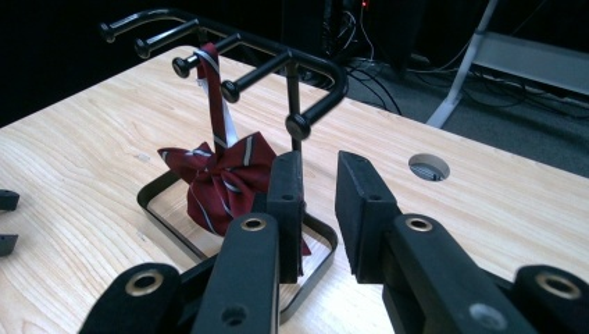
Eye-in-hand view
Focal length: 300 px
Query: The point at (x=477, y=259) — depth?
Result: approximately 0.287 meters
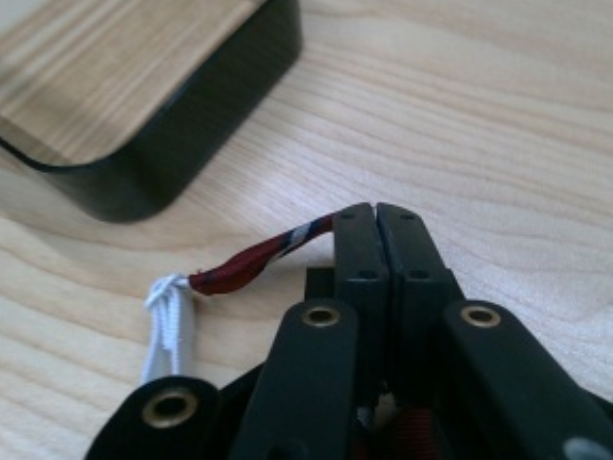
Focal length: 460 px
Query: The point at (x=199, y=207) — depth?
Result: approximately 0.137 meters
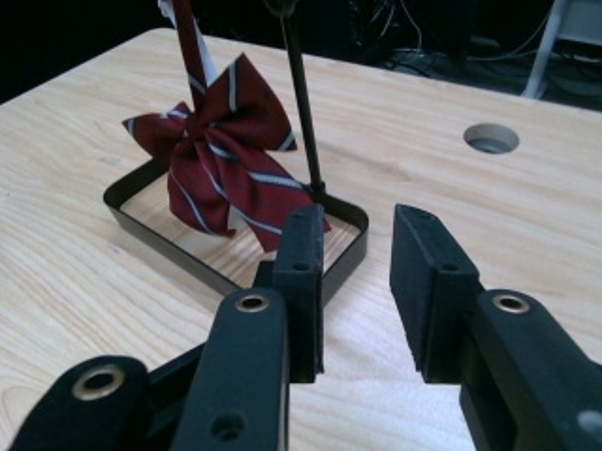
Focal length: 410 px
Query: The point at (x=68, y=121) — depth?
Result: approximately 0.478 meters
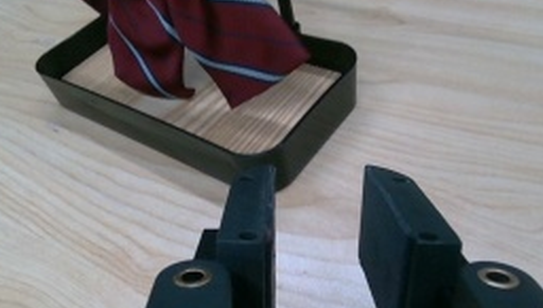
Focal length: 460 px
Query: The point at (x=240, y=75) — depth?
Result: approximately 0.244 meters
